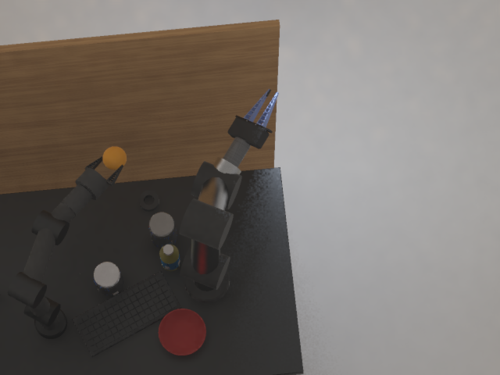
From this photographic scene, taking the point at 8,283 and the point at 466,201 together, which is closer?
the point at 8,283

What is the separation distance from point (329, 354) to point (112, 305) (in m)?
0.981

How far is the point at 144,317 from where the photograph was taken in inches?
160.80

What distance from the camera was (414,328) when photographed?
479.2cm

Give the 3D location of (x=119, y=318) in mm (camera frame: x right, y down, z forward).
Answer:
(-386, 388, 4084)

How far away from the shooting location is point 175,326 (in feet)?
13.416

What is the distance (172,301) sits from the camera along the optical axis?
4102 mm

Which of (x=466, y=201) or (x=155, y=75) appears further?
(x=466, y=201)

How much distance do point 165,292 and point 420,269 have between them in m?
1.137

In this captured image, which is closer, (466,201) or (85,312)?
(85,312)

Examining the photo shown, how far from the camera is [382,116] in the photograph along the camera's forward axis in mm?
5038

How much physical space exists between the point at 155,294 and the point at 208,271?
0.904ft

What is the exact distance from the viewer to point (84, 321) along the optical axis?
4084 mm

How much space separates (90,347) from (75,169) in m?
0.824

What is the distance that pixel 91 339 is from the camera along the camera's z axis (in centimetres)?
406.7

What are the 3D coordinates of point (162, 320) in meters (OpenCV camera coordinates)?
(-0.257, 0.393, 4.063)

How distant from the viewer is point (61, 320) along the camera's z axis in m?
4.064
